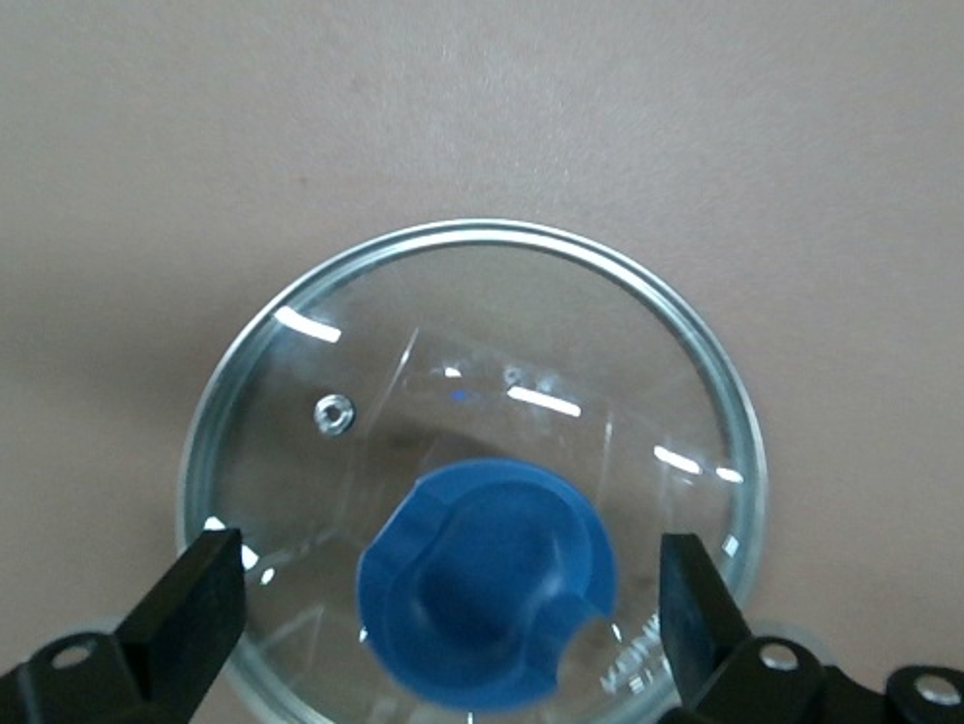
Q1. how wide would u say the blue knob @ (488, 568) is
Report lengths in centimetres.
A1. About 5 cm, judging by the image.

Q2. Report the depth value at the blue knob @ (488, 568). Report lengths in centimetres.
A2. 18 cm, roughly.

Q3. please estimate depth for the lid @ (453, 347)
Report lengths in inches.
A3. Depth: 9 in.

